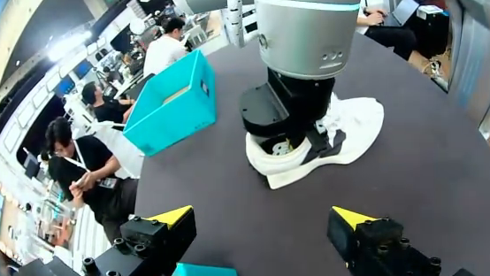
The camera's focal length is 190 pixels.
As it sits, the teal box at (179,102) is 135 mm tall.
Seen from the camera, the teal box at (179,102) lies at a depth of 471 mm.
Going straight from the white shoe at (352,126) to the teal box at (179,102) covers 429 mm.
